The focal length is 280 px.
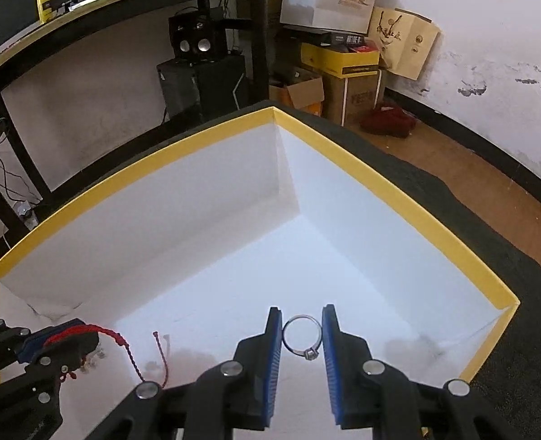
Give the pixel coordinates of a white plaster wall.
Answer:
[527, 28]

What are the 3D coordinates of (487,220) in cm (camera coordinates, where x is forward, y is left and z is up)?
(82.3, -81.9, 2.1)

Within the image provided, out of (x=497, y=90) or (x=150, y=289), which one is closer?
(x=150, y=289)

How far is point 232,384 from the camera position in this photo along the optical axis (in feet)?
0.230

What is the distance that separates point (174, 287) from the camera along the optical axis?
24.2 centimetres

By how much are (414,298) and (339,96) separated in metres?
1.111

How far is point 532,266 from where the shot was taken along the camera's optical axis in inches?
8.53

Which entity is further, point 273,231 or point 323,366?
point 273,231

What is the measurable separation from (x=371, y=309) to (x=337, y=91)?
3.552ft

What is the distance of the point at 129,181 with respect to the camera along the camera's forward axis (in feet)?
0.662

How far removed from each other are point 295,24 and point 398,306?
3.827 ft

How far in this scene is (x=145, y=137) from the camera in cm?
118.6

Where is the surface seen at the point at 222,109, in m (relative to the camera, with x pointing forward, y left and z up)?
(0.957, 0.182, 0.407)

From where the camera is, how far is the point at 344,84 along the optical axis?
41.06 inches

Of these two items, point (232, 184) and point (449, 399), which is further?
point (232, 184)

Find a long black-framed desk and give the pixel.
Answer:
(129,1)

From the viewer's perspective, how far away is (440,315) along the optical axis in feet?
0.505

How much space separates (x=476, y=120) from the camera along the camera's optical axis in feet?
3.353

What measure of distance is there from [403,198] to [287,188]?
5.91 inches

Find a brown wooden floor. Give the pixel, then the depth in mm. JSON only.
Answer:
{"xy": [504, 187], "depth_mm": 937}
